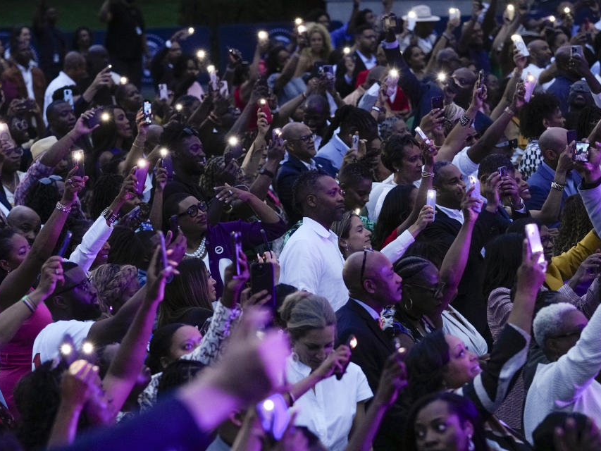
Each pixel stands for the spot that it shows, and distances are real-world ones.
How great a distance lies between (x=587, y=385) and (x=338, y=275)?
3.90m

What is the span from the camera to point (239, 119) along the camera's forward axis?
20049 millimetres

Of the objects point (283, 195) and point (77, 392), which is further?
point (283, 195)

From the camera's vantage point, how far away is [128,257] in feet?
43.7

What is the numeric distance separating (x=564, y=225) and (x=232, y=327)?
5.35 metres

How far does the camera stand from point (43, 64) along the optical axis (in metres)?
33.2

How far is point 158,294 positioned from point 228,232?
6.11m

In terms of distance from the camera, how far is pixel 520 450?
27.4 feet

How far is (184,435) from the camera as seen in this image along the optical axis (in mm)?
4294

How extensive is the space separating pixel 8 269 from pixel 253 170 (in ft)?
18.5

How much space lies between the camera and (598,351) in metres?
8.22

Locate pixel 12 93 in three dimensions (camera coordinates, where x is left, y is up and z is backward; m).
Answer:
(3.61, 1.66, -25.95)

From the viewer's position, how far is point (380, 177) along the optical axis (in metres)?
17.8

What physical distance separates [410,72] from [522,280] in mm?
12712

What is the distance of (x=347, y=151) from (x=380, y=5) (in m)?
21.2

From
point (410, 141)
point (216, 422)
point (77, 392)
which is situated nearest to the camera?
point (216, 422)

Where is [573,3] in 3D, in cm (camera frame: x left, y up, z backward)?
(-437, 355, -3314)

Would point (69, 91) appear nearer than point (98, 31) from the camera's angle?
Yes

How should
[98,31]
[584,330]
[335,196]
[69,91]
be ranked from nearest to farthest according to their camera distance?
[584,330]
[335,196]
[69,91]
[98,31]

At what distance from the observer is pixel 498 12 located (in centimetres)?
3815

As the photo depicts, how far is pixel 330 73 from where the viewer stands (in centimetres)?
2056

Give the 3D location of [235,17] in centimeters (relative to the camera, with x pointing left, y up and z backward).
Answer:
(134, 428, -4269)

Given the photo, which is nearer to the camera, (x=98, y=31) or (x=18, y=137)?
(x=18, y=137)
